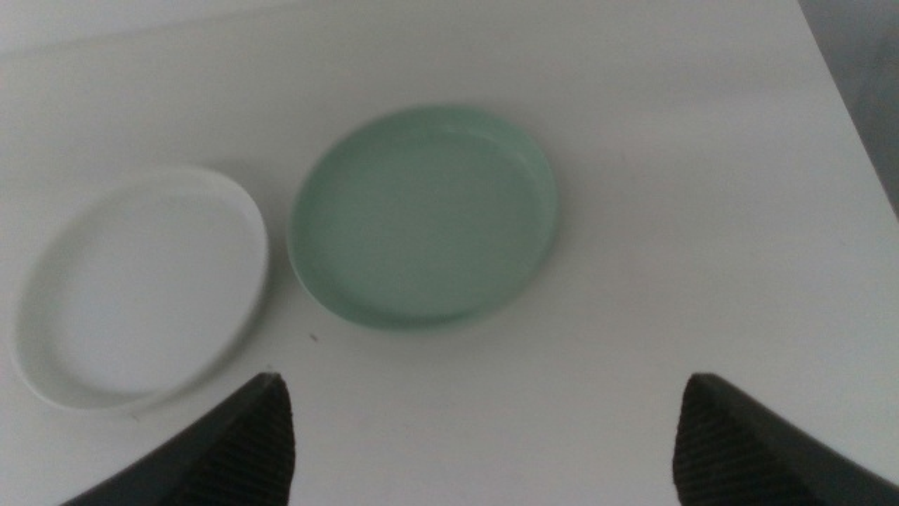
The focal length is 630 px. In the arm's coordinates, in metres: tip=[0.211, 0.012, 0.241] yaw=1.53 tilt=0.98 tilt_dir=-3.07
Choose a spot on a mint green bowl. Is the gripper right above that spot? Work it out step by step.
Mint green bowl: pixel (423, 231)
Going straight down, the gripper lands: below the image
Error right in the image ≈ -0.062 m
Error up in the image ≈ 0.222 m
Image right, in the arm's axes = (cos(yaw), sin(yaw)) = (cos(1.53), sin(1.53)) = (0.041, 0.999)
Image up, in the arm's axes = (-sin(yaw), cos(yaw)) = (-0.999, 0.041)
Move = error right × image right + error up × image up = -0.062 × (0.041, 0.999) + 0.222 × (-0.999, 0.041) = (-0.224, -0.053) m
Goal = tip + move = (0.211, 0.012) + (-0.224, -0.053) = (-0.013, -0.041) m
Distance to move = √((-0.224)² + (-0.053)²) = 0.230 m
Lined up (within 0.02 m)? 0.230 ≥ 0.02, so no
